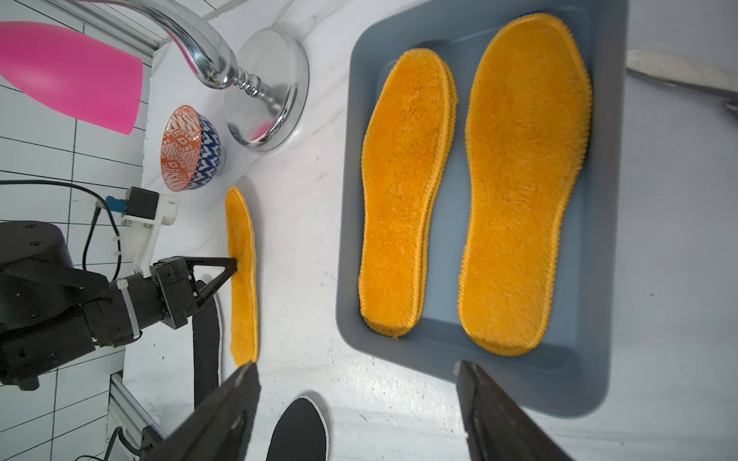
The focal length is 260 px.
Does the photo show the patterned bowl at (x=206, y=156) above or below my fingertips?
above
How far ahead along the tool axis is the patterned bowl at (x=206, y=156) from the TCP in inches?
11.8 inches
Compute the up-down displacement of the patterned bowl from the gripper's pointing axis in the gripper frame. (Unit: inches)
up 0.6 inches
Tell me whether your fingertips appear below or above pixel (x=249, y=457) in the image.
above
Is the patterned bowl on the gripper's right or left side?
left
